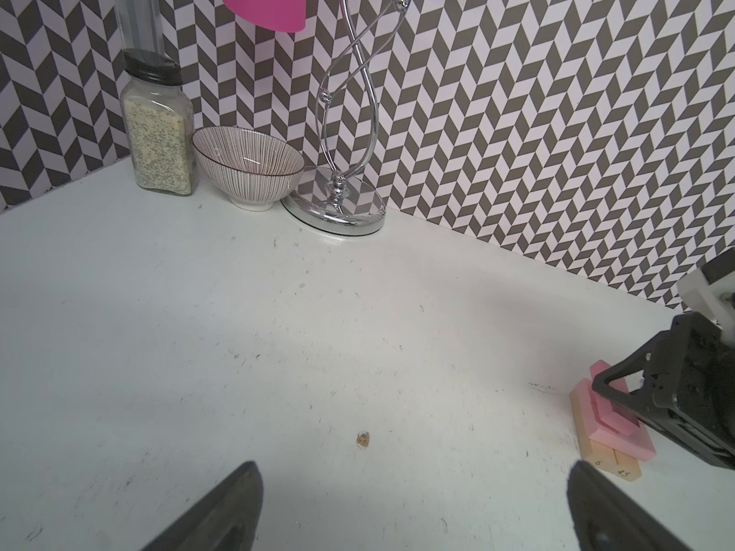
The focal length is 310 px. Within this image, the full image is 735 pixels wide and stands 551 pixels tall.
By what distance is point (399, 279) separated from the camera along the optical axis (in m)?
0.379

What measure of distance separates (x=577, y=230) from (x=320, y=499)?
1.836ft

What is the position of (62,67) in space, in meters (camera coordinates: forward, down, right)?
(0.405, -0.210, -0.327)

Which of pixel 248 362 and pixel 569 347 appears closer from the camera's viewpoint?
pixel 248 362

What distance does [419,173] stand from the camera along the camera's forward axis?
0.508 metres

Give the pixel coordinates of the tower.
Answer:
[601, 458]

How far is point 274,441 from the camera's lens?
20.8 centimetres

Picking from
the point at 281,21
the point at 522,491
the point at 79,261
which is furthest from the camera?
the point at 281,21

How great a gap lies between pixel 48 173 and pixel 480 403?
53.3cm

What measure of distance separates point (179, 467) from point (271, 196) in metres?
0.273

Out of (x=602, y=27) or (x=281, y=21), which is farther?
(x=602, y=27)

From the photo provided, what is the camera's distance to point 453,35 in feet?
1.377

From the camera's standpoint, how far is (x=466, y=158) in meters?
0.485

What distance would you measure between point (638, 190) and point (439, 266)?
1.218 ft

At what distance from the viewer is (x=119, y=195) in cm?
36.3

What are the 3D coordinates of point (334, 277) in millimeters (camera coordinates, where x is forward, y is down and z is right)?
(351, 4, -33)

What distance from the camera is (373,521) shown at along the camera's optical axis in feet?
0.600

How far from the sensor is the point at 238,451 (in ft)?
0.654
